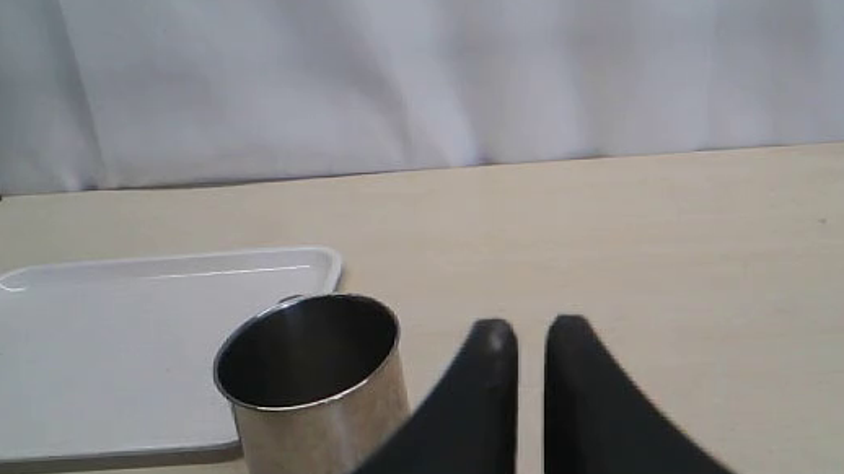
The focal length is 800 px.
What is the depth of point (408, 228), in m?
0.63
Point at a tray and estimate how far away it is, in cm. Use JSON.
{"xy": [98, 347], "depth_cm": 51.7}
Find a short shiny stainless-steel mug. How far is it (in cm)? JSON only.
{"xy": [312, 375], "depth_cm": 40.9}
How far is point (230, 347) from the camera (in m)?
0.36
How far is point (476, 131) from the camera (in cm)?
71.0
